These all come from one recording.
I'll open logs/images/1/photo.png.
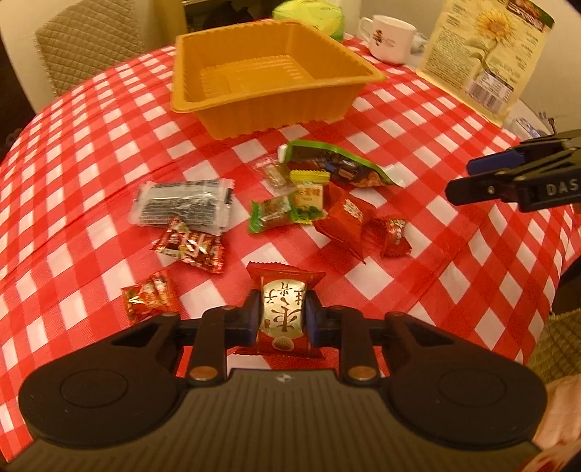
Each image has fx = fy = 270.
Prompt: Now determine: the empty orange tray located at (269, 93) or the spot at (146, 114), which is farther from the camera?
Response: The spot at (146, 114).

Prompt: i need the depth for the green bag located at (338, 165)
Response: 225 mm.

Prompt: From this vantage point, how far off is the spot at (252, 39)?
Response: 375 mm.

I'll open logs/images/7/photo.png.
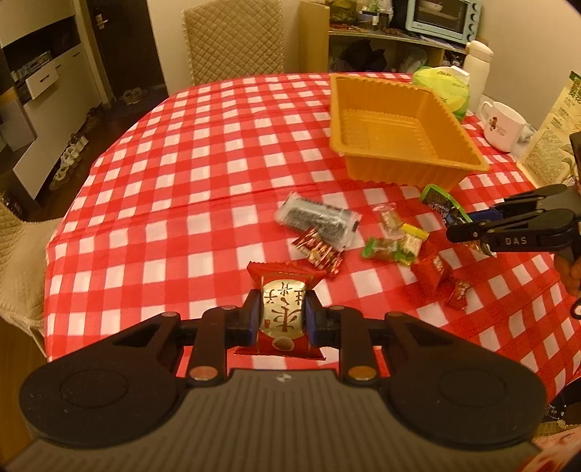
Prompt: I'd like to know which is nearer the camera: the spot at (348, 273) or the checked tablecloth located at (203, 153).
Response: The spot at (348, 273).

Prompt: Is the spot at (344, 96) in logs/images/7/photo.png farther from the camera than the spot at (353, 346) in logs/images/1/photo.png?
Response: Yes.

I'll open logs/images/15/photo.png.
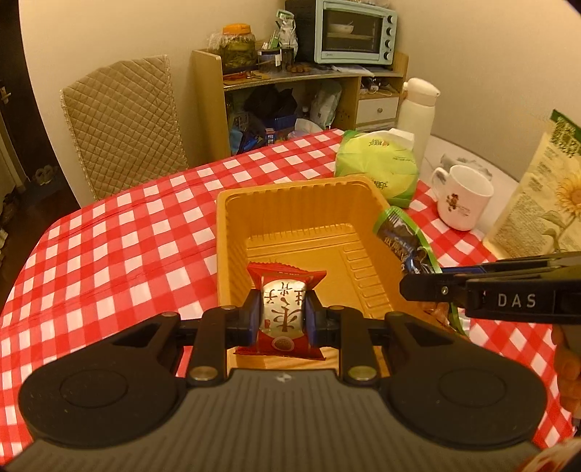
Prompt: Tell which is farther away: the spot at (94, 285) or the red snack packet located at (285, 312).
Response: The spot at (94, 285).

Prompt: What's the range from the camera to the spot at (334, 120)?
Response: 1208 mm.

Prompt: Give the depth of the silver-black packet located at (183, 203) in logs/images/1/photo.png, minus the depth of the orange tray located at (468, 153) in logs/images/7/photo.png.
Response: -100 mm.

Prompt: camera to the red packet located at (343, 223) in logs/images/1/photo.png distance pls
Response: 189 mm.

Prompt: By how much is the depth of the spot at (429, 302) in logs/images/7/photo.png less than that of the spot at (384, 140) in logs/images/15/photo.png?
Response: 147 mm.

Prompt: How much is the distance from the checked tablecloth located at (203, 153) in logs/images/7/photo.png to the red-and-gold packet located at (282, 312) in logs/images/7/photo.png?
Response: 349 mm.

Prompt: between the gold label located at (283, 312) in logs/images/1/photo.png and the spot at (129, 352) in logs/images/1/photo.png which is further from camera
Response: The gold label located at (283, 312) in logs/images/1/photo.png.

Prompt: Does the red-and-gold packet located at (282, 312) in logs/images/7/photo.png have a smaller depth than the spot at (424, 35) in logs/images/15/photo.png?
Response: Yes.

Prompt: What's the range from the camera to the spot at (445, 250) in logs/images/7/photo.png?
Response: 281 mm.

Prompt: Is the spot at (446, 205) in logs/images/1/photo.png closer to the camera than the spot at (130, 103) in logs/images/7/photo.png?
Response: Yes.

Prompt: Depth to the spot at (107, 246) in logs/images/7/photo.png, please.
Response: 296 mm.

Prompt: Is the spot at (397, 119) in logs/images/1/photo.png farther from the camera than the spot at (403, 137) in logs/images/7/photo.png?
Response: No.

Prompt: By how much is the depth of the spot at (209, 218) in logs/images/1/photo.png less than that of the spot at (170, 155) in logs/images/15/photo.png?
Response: 800 mm.

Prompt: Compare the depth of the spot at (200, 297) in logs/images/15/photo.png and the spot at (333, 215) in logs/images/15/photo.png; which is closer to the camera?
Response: The spot at (200, 297) in logs/images/15/photo.png.

